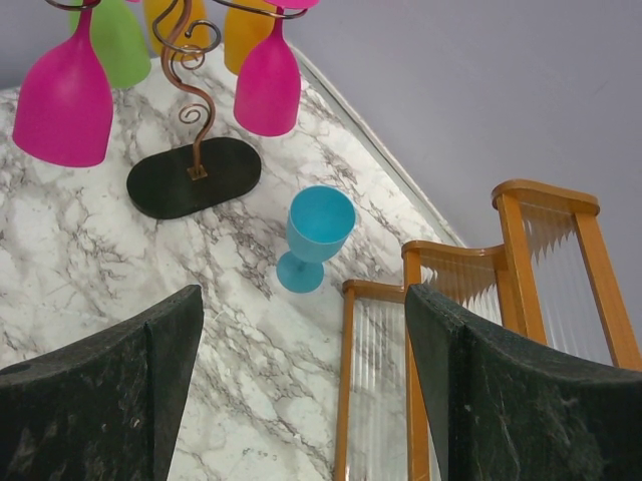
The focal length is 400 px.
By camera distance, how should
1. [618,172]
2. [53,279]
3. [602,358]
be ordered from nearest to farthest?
[602,358], [618,172], [53,279]

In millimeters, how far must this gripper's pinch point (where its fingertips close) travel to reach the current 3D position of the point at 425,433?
308

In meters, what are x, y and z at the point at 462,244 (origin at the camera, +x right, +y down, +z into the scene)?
(0.258, 0.003, 0.726)

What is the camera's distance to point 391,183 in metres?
0.750

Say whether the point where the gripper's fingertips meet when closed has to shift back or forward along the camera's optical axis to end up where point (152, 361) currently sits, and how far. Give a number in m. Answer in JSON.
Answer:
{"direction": "back", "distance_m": 0.047}

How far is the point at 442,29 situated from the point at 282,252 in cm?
41.8

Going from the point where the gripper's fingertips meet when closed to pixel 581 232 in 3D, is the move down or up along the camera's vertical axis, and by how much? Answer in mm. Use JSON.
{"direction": "up", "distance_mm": 27}

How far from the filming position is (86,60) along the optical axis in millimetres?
354

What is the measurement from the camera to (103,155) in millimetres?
417

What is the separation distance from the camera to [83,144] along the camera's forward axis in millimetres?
380

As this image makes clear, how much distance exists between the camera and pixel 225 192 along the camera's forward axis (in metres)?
0.642

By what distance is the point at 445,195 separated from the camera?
72.5 centimetres

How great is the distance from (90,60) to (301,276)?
0.377 metres

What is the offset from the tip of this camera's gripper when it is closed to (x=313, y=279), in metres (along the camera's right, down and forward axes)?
(-0.008, 0.038, 0.462)

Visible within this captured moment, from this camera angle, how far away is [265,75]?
1.471 ft

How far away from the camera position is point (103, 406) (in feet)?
0.257

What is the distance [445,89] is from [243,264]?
1.388 feet

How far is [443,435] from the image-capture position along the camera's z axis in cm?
10.8

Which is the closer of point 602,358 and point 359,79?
point 602,358

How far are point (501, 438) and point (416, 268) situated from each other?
0.410 meters

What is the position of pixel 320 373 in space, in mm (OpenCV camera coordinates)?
(-3, 182, 549)

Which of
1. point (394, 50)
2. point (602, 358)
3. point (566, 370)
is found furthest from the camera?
point (394, 50)

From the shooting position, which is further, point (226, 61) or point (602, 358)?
point (226, 61)

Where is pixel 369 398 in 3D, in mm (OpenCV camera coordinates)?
(65, 217, 546)

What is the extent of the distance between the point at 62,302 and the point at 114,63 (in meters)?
0.315

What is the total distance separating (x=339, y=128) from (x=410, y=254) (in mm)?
400

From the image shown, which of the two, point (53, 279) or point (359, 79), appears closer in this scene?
point (53, 279)
